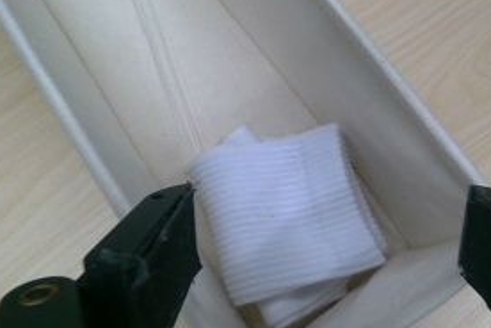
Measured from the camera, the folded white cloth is 0.178 m away.
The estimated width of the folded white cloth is 0.073 m.
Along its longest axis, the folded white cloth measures 0.103 m.
